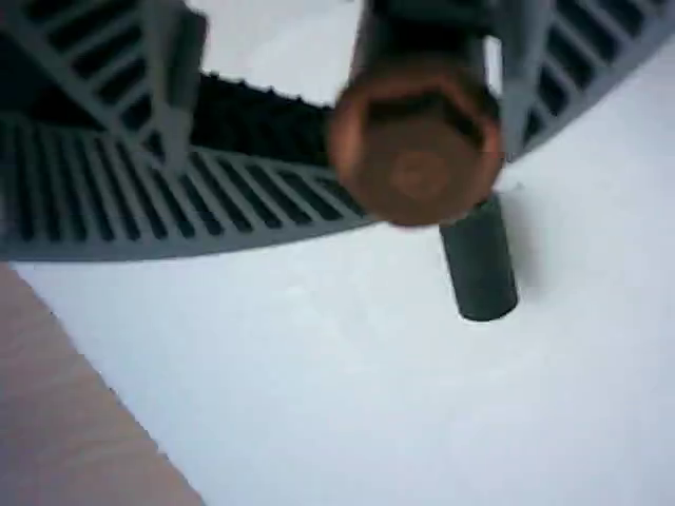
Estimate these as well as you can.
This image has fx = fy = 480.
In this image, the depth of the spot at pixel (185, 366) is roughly 240 millimetres.
